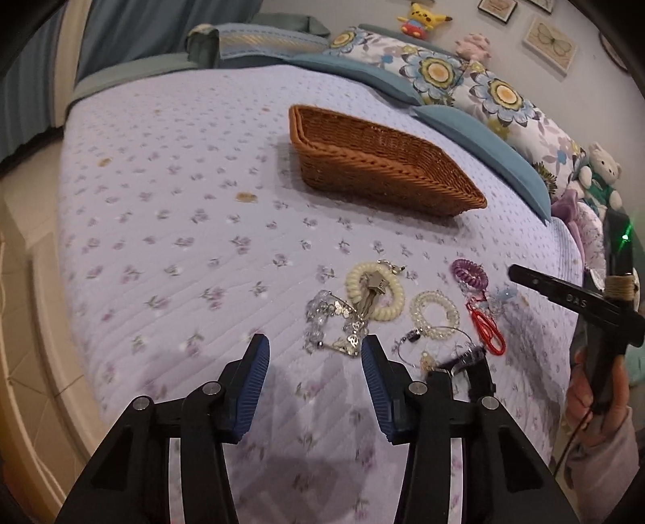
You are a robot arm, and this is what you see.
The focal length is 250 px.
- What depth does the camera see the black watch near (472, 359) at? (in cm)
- approximately 14.2 cm
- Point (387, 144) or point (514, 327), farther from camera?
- point (387, 144)
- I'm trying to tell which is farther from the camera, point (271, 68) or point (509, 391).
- point (271, 68)
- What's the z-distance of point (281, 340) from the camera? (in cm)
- approximately 15.7 cm
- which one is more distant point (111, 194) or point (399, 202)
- point (399, 202)
